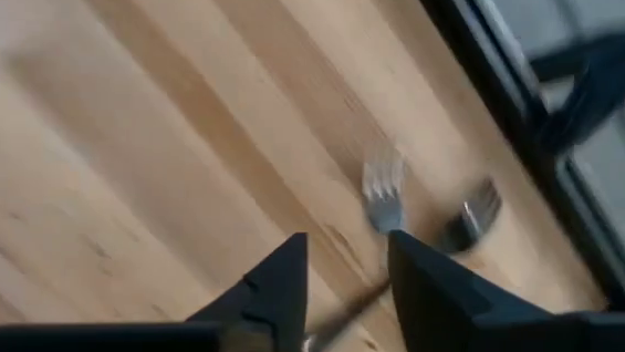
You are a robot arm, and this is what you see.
Pixel (x=483, y=165) lies at roughly 0.22m from the camera.
The distance of pixel (x=248, y=97) from pixel (x=587, y=297) is about 0.27m.
Of pixel (x=587, y=297) and pixel (x=248, y=97), the one nearer the lens is pixel (x=248, y=97).
A string stretched from pixel (x=293, y=273) to pixel (x=483, y=165) would measure 0.18m.
